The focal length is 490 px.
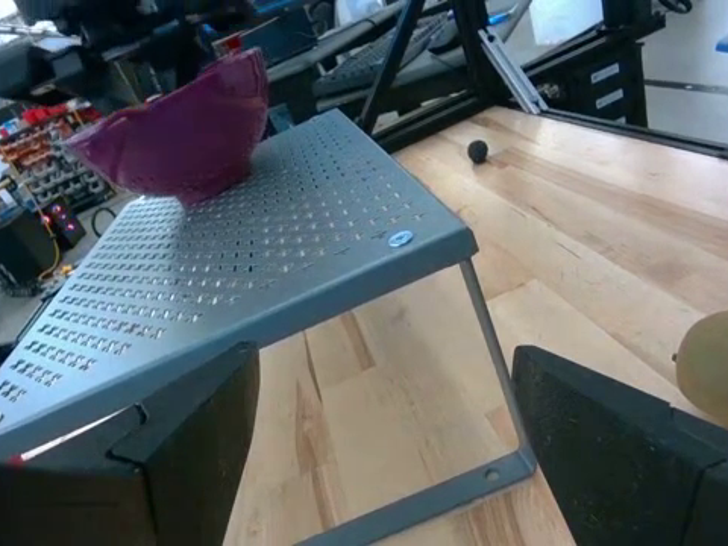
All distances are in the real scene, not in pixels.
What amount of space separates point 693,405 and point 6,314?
3.354m

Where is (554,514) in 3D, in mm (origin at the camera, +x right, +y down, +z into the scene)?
(85, 109, 223)

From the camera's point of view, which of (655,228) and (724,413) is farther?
(655,228)

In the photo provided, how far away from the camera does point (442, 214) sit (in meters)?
0.175

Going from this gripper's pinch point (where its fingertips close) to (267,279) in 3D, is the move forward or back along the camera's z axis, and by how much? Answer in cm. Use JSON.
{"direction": "forward", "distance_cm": 7.3}

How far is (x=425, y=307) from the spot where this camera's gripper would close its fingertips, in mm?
279

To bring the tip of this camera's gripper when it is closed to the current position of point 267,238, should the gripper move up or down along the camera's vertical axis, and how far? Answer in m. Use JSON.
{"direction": "up", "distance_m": 0.035}

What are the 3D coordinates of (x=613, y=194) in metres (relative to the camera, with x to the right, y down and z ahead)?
(0.215, -0.068, 0.433)

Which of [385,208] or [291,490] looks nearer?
[385,208]

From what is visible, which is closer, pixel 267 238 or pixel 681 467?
pixel 681 467

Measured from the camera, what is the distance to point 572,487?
8.5 centimetres

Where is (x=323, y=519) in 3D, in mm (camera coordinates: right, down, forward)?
(-22, 134, 264)

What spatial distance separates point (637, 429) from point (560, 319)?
0.277 meters

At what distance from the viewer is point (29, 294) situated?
2887 mm

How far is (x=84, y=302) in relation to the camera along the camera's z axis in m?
0.234

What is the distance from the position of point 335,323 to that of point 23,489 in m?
0.370

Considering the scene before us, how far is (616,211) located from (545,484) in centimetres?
26.0

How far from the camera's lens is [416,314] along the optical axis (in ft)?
1.252

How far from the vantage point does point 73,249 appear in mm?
3194

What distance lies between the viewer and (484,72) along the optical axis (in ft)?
2.427

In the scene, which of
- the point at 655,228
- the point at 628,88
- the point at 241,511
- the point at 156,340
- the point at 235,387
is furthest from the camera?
the point at 628,88

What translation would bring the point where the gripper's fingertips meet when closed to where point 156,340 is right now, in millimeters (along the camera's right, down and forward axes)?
(-80, 4, 65)

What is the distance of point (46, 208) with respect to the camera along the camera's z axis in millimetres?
3168

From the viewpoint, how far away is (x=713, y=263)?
0.327 metres

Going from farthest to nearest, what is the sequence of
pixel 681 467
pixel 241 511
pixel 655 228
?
pixel 655 228 → pixel 241 511 → pixel 681 467

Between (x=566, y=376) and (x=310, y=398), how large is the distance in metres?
0.276

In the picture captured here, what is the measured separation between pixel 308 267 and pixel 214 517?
0.358ft
